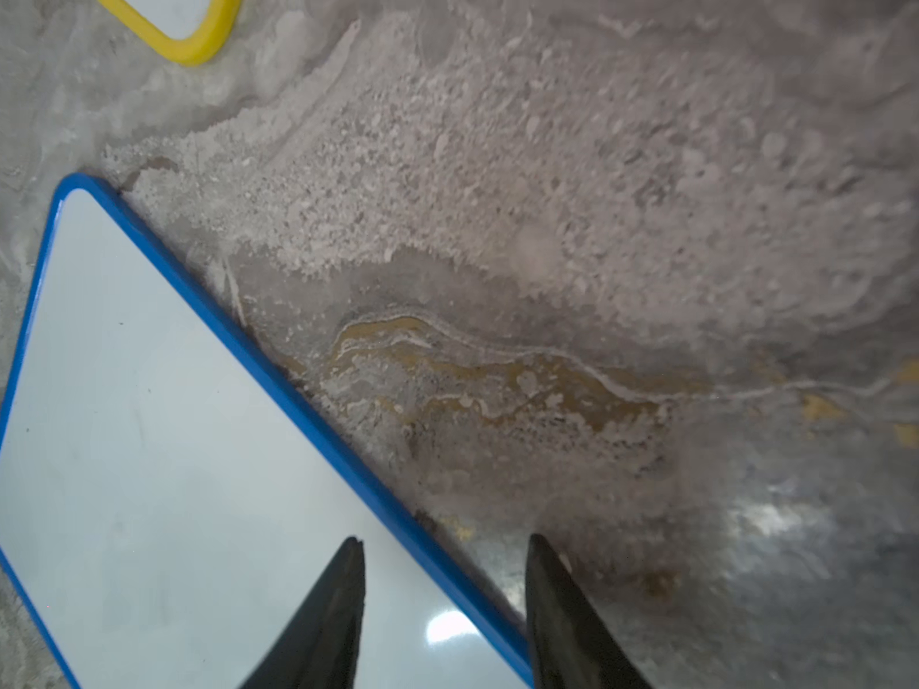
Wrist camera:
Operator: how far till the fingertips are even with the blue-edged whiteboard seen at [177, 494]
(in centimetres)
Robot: 4.7 cm
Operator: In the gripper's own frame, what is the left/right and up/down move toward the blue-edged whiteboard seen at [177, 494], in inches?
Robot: left by 4.2 in, down by 1.2 in
